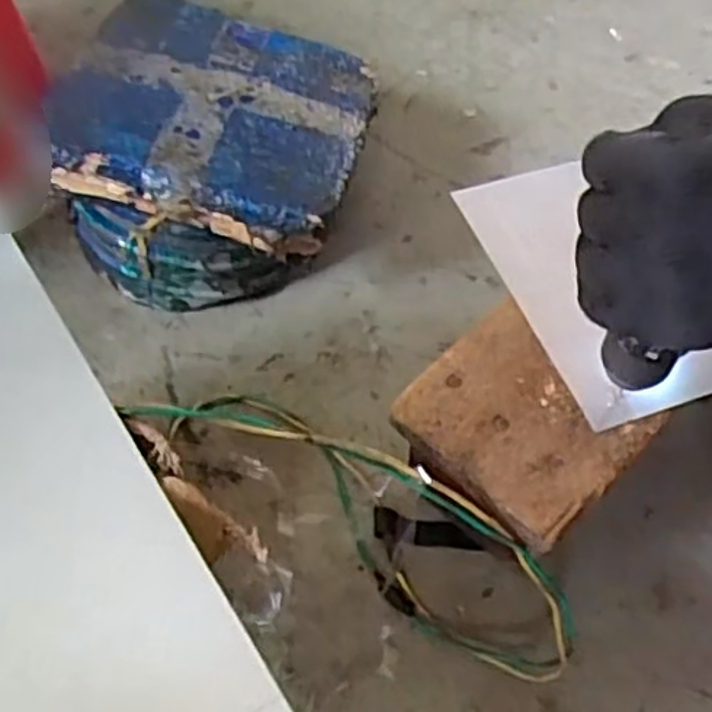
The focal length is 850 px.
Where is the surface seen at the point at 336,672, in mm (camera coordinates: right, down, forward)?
(-12, 196, 536)

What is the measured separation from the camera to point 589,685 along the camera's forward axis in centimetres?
53.3

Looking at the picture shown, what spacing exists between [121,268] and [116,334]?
0.055m

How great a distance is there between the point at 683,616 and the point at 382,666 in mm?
202

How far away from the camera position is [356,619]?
55.2 centimetres

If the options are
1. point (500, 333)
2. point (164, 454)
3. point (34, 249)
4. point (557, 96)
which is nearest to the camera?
point (164, 454)

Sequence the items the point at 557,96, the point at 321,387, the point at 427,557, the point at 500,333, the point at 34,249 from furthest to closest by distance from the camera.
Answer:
the point at 557,96 > the point at 34,249 > the point at 321,387 > the point at 427,557 > the point at 500,333

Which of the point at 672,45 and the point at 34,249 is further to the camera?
the point at 672,45

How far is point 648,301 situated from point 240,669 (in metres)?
0.206

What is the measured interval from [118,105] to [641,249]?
45.3 cm

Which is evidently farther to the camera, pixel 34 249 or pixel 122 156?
pixel 34 249

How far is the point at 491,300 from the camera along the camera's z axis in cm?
72.2

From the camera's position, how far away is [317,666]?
539 mm

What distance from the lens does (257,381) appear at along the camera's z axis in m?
0.672

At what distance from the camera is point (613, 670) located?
1.767 feet

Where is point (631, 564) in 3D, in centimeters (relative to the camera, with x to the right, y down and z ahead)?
(19.0, 14.4, 58.5)

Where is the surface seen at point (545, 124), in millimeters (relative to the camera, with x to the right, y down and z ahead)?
(195, -238, 862)

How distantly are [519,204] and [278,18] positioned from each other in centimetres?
56.8

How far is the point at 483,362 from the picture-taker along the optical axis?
1.643 ft

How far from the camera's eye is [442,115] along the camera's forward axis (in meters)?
0.875

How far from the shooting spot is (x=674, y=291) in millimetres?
326

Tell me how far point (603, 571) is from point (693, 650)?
0.073m

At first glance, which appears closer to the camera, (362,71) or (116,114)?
(116,114)
